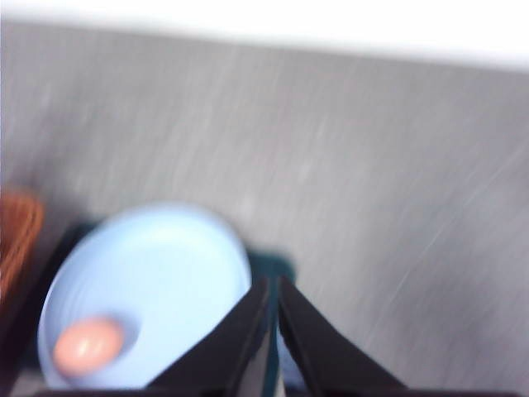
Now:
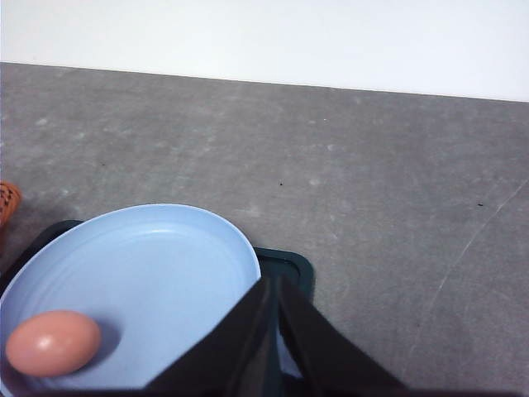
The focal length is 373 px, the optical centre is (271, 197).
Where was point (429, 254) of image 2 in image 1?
[398, 252]
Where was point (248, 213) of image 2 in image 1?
[241, 209]
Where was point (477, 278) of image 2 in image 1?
[436, 276]
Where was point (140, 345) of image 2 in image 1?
[155, 341]
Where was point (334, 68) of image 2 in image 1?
[331, 29]
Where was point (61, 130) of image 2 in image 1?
[64, 113]
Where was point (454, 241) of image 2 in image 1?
[422, 238]
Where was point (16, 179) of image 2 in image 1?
[31, 175]
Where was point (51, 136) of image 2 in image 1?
[56, 122]
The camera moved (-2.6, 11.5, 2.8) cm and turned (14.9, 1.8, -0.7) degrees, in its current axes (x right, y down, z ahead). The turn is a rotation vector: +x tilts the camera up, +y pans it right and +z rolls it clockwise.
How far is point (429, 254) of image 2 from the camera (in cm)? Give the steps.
In image 1: (398, 252)
Lens distortion: small
Without the rotation = (398, 252) rotated by (-14.9, -1.8, 0.7) degrees = (393, 358)
Parallax in y = 358 - 254 = 104 px
Pixels from centre = 358 - 197 = 161 px
Depth = (focal length * move down - pixels from centre * move ahead) / parallax = (373 * 11.5 - 161 * 2.8) / 104 = (4289.5 - 450.8) / 104 = 3838.7 / 104 = 36.9 cm
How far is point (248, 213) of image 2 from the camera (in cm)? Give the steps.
In image 1: (241, 209)
Lens distortion: small
Without the rotation = (241, 209) rotated by (-14.9, -1.8, 0.7) degrees = (227, 309)
Parallax in y = 309 - 213 = 96 px
Pixels from centre = 309 - 197 = 112 px
Depth = (focal length * move down - pixels from centre * move ahead) / parallax = (373 * 11.5 - 112 * 2.8) / 96 = (4289.5 - 313.6) / 96 = 3975.9 / 96 = 41.4 cm
